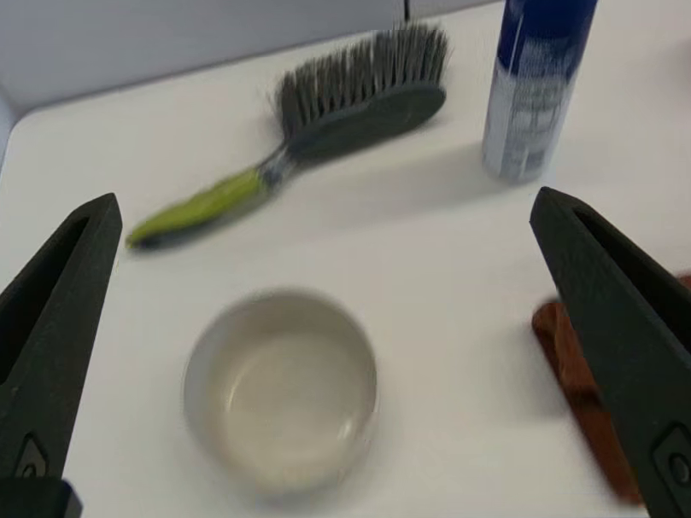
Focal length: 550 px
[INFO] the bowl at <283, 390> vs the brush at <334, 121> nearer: bowl
